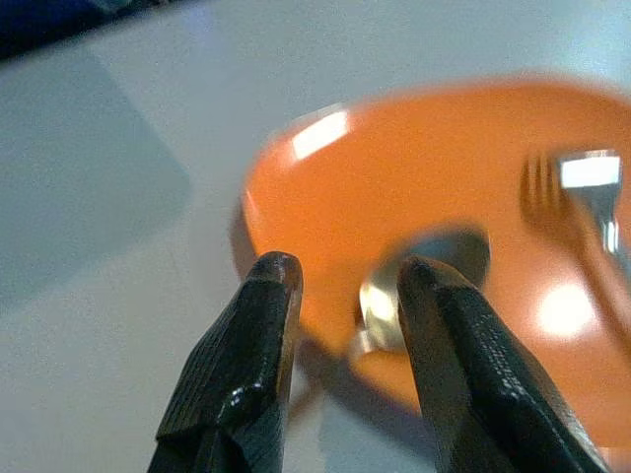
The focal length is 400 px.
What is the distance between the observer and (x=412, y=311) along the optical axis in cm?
9.0

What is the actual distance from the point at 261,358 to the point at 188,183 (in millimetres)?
213

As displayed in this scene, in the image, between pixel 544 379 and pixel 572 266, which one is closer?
pixel 544 379

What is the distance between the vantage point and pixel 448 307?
0.072 metres

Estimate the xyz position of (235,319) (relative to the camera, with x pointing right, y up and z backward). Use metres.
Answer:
(-0.015, -0.014, -0.070)

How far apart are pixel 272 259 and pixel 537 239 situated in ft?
0.465

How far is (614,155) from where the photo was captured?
20.4 cm

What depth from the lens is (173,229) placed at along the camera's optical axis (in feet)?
0.754

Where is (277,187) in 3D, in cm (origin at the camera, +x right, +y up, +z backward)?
(-2.4, 2.8, -21.5)

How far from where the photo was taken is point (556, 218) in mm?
187

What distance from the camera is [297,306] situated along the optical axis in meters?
0.086

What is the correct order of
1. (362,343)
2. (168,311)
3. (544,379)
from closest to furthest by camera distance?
(544,379), (362,343), (168,311)

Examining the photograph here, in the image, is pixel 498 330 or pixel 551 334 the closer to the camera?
pixel 498 330

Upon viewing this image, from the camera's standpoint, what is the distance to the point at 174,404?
6.0 cm

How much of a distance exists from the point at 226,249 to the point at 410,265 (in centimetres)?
13.6

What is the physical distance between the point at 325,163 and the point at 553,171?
11.9 cm

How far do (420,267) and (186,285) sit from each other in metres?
0.144

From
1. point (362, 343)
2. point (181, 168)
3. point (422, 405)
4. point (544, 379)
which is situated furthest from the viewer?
point (181, 168)

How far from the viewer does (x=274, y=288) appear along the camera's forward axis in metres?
0.077

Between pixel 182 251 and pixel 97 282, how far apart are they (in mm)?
49

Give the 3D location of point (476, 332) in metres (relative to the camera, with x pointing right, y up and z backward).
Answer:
(0.026, -0.016, -0.066)

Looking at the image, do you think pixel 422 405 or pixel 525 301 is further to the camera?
pixel 525 301

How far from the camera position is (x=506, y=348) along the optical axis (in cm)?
6.3
